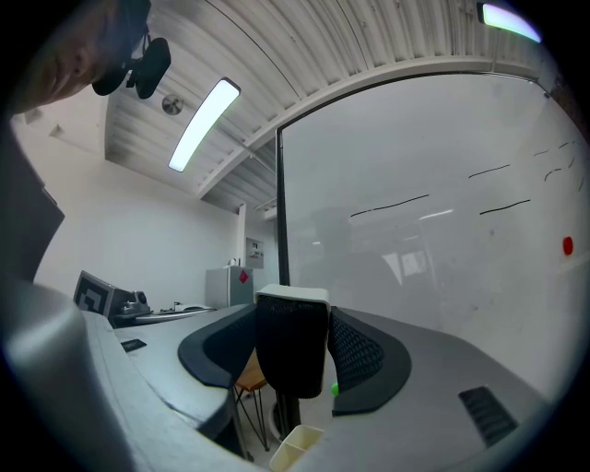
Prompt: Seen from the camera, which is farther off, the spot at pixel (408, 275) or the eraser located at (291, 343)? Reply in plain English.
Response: The spot at pixel (408, 275) sits farther back.

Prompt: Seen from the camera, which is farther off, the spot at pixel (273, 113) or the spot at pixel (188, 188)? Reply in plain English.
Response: The spot at pixel (188, 188) sits farther back.

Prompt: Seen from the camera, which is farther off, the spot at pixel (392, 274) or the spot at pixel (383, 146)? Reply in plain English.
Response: The spot at pixel (383, 146) sits farther back.

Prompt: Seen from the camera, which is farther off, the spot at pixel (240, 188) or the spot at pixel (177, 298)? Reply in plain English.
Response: The spot at pixel (240, 188) sits farther back.

